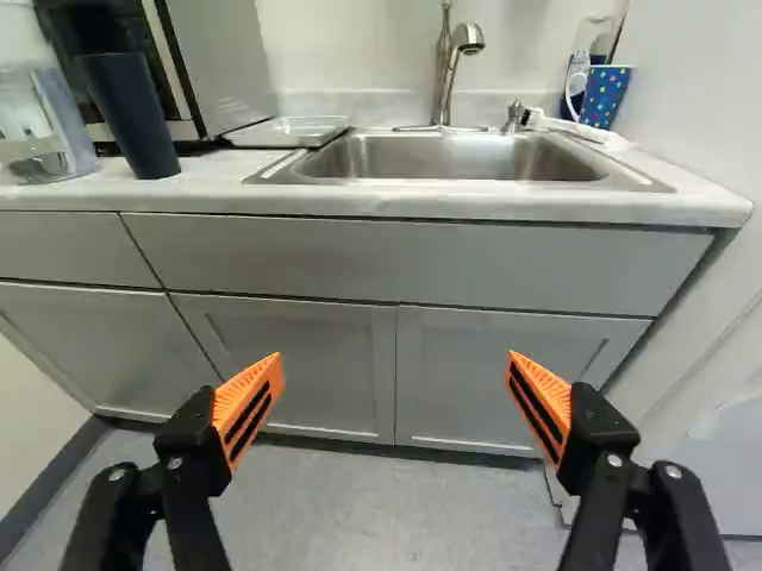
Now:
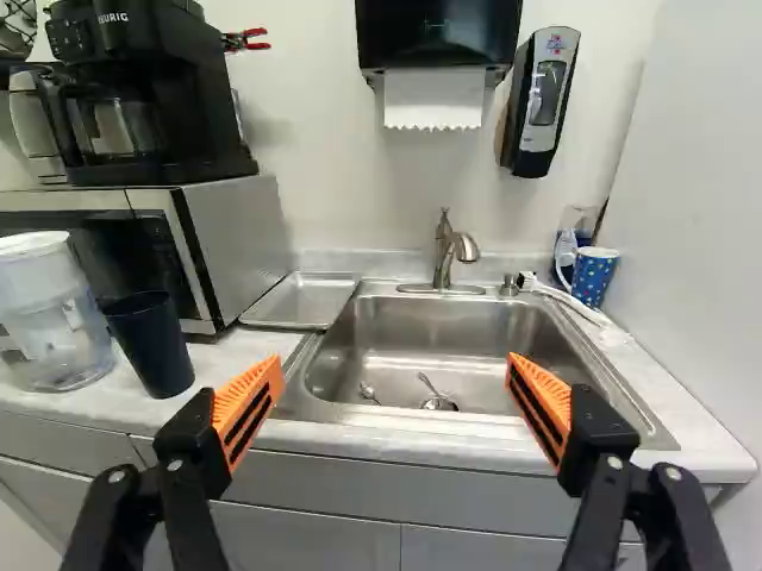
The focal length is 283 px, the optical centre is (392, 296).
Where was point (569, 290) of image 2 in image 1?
[577, 119]
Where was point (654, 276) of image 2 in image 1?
[668, 70]
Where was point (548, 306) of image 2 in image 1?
[553, 136]
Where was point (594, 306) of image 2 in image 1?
[602, 127]
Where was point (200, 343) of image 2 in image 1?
[184, 156]
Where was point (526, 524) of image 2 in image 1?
[515, 295]
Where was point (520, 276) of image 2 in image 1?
[526, 112]
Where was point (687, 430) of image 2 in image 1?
[686, 187]
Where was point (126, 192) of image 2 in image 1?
out of view
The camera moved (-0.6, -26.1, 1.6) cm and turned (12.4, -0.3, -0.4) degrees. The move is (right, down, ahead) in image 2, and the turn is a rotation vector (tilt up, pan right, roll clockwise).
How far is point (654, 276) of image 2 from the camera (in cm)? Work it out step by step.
Match in image 1: (668, 70)
Lens distortion: too large to triangulate
Estimated depth ~ 56.0 cm
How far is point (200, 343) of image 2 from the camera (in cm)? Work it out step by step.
Match in image 1: (184, 156)
Lens distortion: small
Corrected for the turn = (184, 156) rotated by (-12.4, 0.3, 0.4) degrees = (203, 225)
Shift in y = 225 - 343 = -118 px
Pixels from centre = 225 - 296 = -71 px
Depth = (focal length * move down - pixels from centre * move ahead) / shift = (283 * (-26.1) - (-71) * 1.6) / (-118) = (-7386.3 - (-113.6)) / (-118) = -7272.7 / (-118) = 61.6 cm
